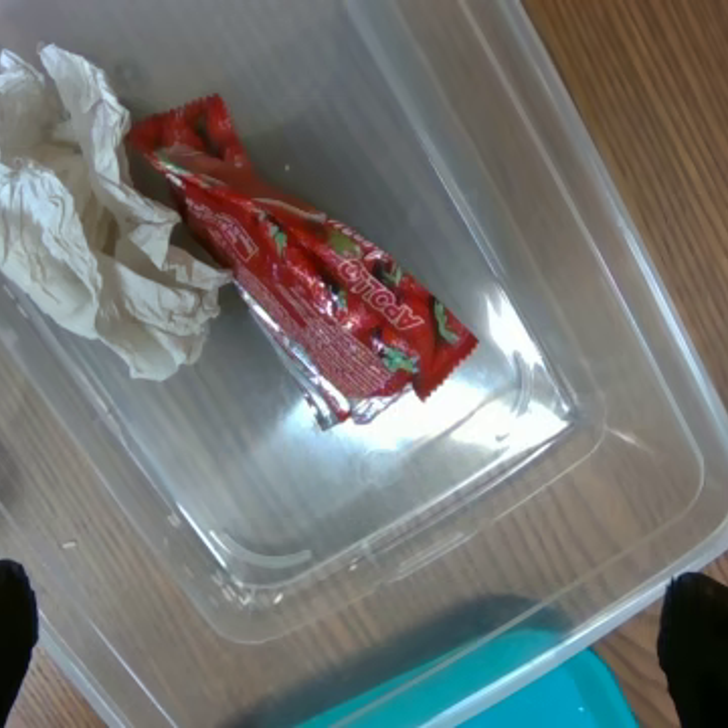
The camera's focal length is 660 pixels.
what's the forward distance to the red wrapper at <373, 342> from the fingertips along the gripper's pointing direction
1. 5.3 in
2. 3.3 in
1.
